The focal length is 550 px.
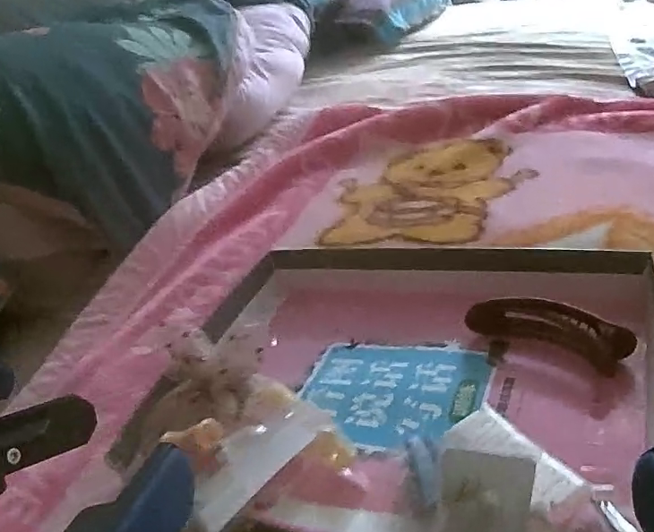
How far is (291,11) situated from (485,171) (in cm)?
73.7

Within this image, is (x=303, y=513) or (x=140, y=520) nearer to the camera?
(x=140, y=520)

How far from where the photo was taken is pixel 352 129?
0.678 meters

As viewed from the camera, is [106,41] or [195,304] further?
[106,41]

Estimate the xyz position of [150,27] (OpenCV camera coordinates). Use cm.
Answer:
(-23.6, -30.8, 64.2)

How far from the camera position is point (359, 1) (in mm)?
1245

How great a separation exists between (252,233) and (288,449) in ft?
1.165

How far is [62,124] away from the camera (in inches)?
19.98

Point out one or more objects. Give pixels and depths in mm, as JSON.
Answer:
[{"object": "shallow dark-rimmed box", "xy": [463, 261], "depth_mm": 383}, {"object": "brown hair clip", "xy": [548, 329], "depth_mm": 316}, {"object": "blue printed card", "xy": [395, 397], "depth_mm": 327}, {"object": "white card packet", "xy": [490, 501], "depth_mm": 206}, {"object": "rolled floral quilt", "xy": [77, 115], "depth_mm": 519}]

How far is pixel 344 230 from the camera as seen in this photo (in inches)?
20.67

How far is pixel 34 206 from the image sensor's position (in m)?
0.556

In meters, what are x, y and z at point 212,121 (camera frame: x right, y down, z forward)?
(-0.140, -0.173, 0.637)

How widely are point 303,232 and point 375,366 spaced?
22.6cm

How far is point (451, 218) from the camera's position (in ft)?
1.609

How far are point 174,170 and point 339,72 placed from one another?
657 mm

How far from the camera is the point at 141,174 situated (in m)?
0.575

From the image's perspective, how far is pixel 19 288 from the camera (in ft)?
1.954

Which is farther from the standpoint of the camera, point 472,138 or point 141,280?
point 472,138
